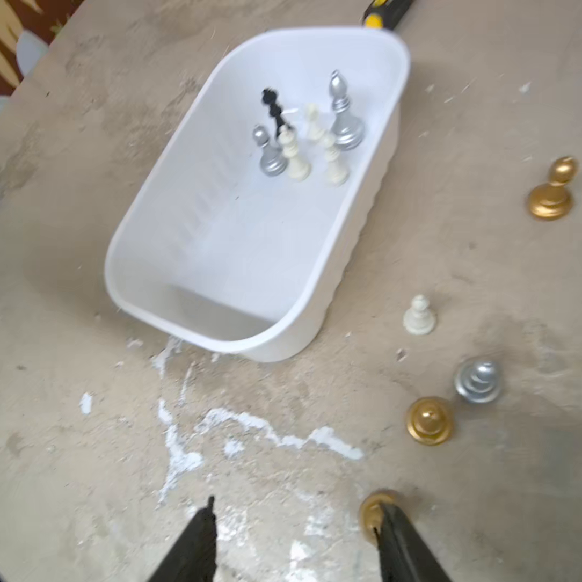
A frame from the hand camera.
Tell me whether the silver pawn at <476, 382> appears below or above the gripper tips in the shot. The silver pawn at <476, 382> appears above the gripper tips in the shot.
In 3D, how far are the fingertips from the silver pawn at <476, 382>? About 15.2 centimetres straight-line.
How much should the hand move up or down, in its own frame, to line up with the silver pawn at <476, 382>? The gripper should go 3.3 centimetres down.
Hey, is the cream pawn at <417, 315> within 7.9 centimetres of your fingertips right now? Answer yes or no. No
